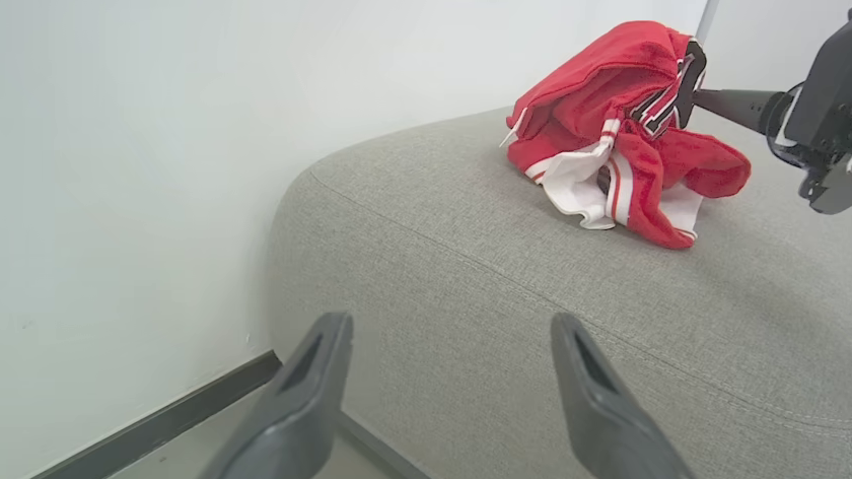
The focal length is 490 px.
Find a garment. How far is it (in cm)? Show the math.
Pixel: (599, 119)
Opposite edges: (564, 213), (698, 78)
Size in pixels = sqrt((698 - 564)^2 + (213 - 78)^2) = 190 px
Real size ≈ 14.3 cm
Depth = focal length * real size / size in pixels = 490 * 14.3 / 190 = 36.9 cm
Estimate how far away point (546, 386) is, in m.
0.359
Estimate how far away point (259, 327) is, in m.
0.630
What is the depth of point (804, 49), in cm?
99.6
